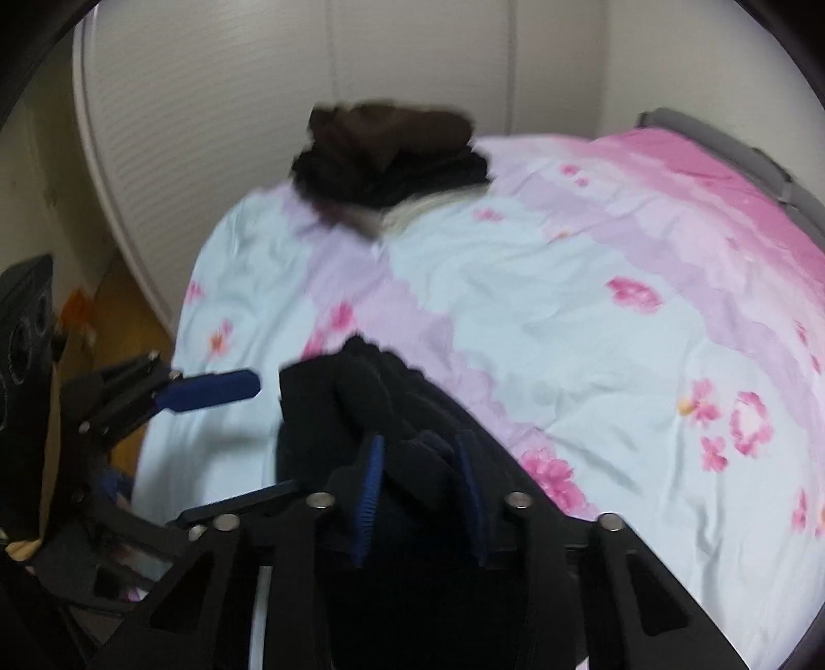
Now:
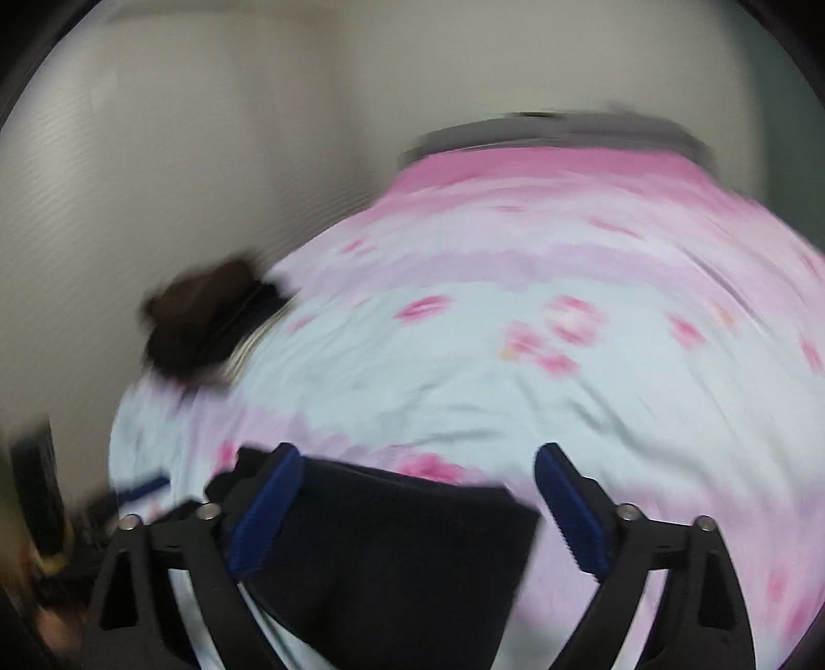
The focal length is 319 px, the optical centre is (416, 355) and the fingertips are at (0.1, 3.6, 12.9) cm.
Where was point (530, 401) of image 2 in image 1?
[676, 473]
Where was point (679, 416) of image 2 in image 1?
[747, 579]
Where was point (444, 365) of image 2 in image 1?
[628, 375]
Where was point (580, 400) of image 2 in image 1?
[709, 508]
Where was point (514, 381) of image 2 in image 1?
[676, 442]
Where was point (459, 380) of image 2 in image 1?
[633, 403]
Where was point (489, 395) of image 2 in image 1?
[649, 440]
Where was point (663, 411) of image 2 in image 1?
[744, 565]
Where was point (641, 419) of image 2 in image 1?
[730, 561]
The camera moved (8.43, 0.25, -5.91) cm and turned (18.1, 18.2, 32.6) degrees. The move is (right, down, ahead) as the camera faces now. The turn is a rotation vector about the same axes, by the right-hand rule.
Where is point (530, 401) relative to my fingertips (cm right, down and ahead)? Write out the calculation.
Match in image 1: (676, 473)
Lens distortion: too large to triangulate
Depth by eye ≈ 29.1 cm
Right of the camera ≈ 11.0 cm
Down from the camera ≈ 4.4 cm
From the fingertips = (right, down, depth) - fingertips = (11.0, 4.4, 29.1) - (0.1, 3.6, 12.9) = (10.9, 0.8, 16.2) cm
Between the fingers? no
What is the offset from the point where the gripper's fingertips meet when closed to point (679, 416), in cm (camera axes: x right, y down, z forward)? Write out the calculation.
Match in image 1: (747, 579)
Lens distortion: too large to triangulate
Depth by eye ≈ 21.0 cm
Right of the camera ≈ 23.7 cm
Down from the camera ≈ 5.5 cm
From the fingertips = (right, down, depth) - fingertips = (23.7, 5.5, 21.0) - (0.1, 3.6, 12.9) = (23.6, 1.9, 8.1) cm
Between the fingers? no
